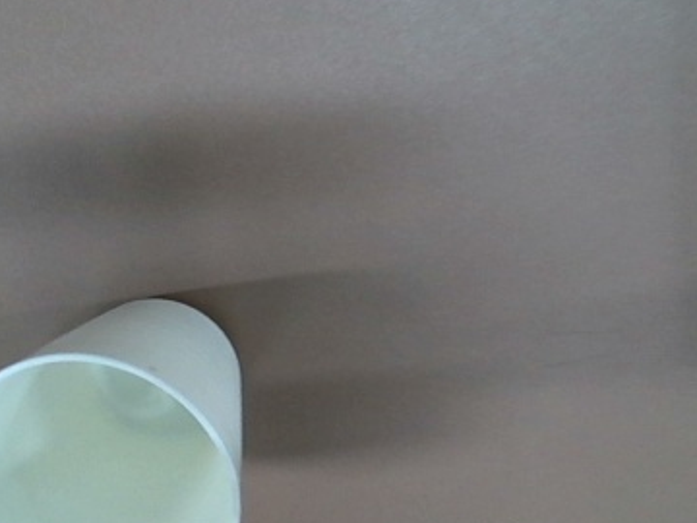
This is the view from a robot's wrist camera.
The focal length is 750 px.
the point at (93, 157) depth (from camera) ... 241 millimetres
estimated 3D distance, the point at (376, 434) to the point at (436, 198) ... 86 millimetres
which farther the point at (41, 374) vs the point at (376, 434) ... The point at (376, 434)
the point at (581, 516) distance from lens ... 276 millimetres
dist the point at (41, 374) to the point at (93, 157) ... 72 millimetres
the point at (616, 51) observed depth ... 237 millimetres
